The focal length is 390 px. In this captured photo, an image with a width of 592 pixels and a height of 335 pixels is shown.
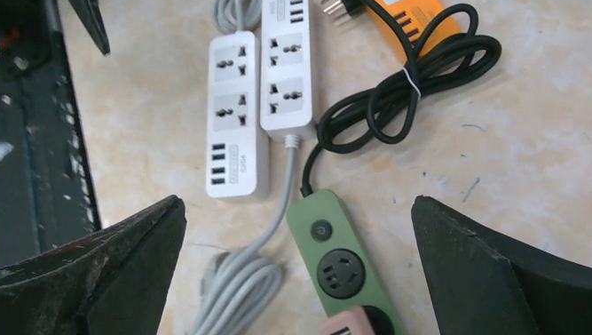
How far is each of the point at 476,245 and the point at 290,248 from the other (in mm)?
251

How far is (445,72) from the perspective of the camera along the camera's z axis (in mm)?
340

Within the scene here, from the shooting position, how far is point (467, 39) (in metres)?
0.298

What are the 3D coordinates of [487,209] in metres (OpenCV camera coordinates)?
(0.153, 0.033, 0.300)

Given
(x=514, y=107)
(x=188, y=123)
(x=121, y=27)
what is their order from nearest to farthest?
1. (x=514, y=107)
2. (x=188, y=123)
3. (x=121, y=27)

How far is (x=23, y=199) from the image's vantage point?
430 millimetres

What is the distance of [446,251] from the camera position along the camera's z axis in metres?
0.115

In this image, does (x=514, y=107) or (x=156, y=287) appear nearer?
(x=156, y=287)

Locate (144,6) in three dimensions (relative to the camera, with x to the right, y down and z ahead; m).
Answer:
(-0.188, -0.199, 0.474)

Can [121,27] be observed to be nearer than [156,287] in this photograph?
No

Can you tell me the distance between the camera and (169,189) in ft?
1.271

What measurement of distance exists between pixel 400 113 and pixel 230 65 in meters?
0.166

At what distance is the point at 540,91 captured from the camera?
31.3cm

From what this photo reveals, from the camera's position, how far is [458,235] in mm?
106

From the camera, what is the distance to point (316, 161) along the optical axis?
0.352m

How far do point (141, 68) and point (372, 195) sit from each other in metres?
0.304

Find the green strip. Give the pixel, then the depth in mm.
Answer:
[344, 267], 289 mm

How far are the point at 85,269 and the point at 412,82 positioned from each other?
0.275 m
